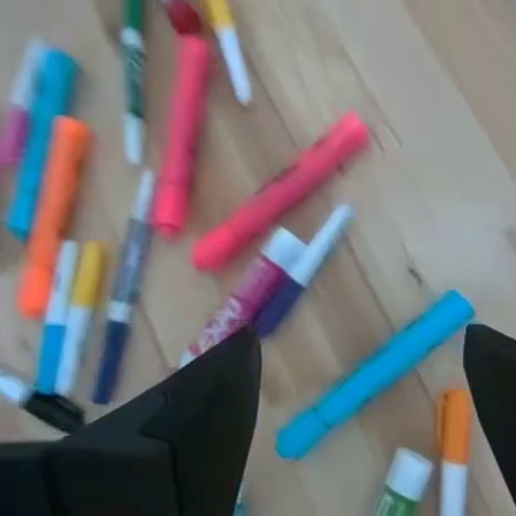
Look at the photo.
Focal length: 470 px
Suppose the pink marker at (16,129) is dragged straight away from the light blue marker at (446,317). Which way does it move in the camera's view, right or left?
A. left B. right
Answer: A.
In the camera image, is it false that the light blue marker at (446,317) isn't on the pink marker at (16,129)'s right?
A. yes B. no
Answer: A.
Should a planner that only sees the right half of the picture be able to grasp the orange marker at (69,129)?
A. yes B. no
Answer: B.
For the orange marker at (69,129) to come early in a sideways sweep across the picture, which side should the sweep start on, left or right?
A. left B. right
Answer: A.
